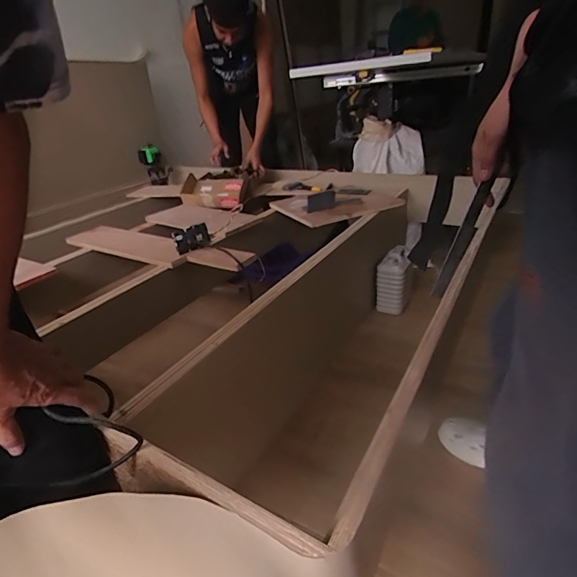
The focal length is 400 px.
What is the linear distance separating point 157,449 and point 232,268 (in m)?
0.65

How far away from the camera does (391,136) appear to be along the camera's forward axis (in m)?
1.65

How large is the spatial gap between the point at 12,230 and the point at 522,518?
62.4cm

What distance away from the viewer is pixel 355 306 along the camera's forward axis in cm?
157.9

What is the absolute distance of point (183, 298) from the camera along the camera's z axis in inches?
47.57

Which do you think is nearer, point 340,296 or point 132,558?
point 132,558

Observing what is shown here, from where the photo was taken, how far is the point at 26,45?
0.853 ft

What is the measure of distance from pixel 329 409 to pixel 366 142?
3.692ft

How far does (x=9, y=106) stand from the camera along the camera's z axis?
0.902ft

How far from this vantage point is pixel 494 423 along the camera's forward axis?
1.561ft

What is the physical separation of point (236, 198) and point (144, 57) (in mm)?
1197

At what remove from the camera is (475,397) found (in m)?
1.15

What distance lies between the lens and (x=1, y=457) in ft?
1.48

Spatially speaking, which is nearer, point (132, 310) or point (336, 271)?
point (132, 310)

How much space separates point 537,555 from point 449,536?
0.36 m

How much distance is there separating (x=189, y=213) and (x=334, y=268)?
634mm

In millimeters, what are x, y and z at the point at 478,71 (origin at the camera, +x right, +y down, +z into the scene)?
(633, -724, 1339)

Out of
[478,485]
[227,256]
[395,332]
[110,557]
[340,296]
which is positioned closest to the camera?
[110,557]

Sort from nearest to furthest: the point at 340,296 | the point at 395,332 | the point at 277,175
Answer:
the point at 395,332
the point at 340,296
the point at 277,175

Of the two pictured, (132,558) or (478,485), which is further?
(478,485)

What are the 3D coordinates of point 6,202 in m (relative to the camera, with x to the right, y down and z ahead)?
(-0.238, -0.072, 0.338)

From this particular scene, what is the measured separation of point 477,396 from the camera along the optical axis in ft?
3.79

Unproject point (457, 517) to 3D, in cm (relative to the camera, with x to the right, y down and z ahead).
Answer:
(34.6, 46.9, 82.1)
